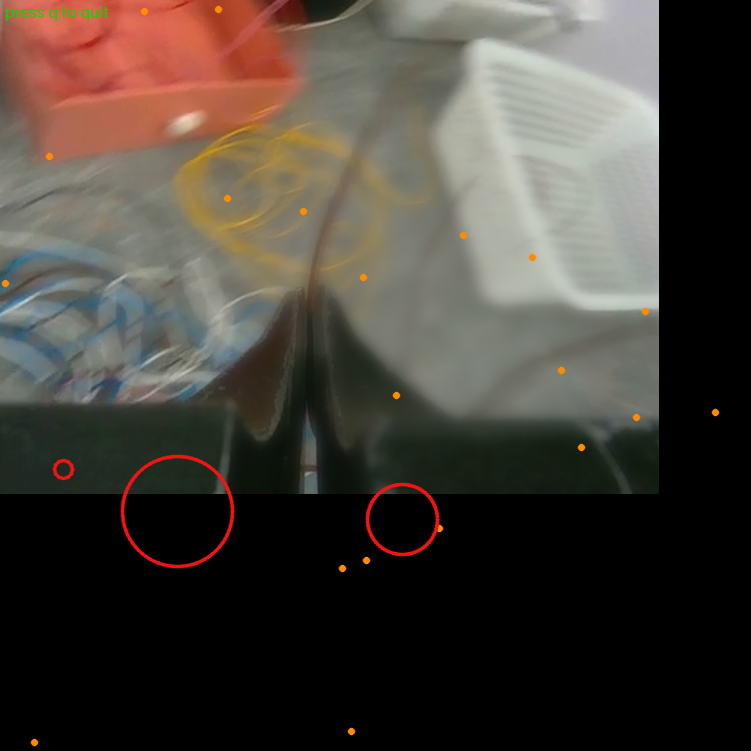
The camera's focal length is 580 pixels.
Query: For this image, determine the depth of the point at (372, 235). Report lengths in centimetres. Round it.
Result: 50 centimetres
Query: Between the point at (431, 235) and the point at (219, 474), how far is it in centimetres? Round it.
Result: 51 centimetres
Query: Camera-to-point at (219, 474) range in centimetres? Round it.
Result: 4 centimetres
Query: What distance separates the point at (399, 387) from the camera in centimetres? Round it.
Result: 8 centimetres
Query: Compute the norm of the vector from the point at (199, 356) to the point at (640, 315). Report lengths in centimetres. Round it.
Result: 56 centimetres
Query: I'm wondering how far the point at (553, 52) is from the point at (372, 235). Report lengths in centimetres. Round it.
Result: 51 centimetres
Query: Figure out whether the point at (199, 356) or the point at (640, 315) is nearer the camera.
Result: the point at (199, 356)
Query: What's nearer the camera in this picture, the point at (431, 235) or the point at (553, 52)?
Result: the point at (431, 235)
